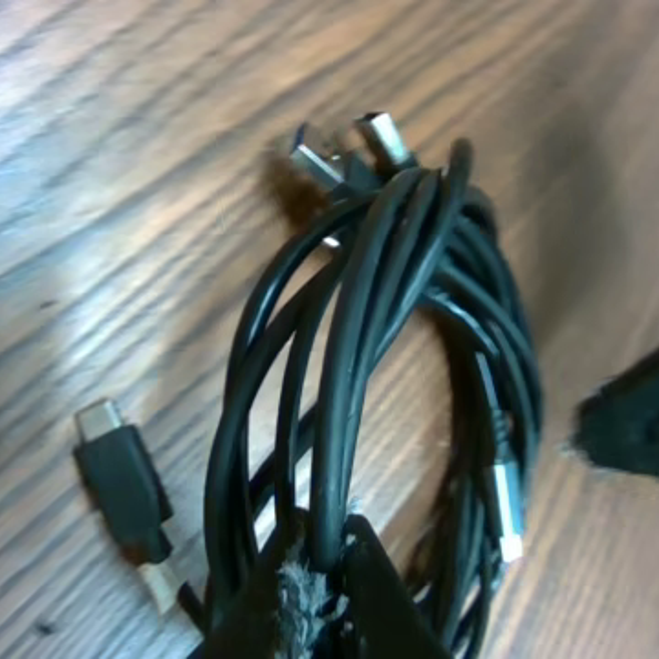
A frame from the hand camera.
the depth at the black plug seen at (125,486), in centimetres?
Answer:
12.3 centimetres
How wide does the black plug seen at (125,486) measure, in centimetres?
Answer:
1.3 centimetres
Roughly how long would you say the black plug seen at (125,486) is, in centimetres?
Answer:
4.9 centimetres
